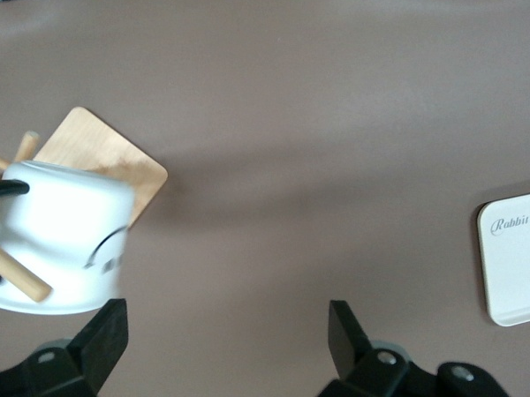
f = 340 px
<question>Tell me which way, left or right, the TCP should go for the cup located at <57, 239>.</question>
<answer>left</answer>
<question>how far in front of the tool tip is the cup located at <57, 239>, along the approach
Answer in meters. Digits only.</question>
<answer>0.056</answer>
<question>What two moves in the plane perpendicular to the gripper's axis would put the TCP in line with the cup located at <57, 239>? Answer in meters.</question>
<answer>0.113 left / 0.025 up</answer>
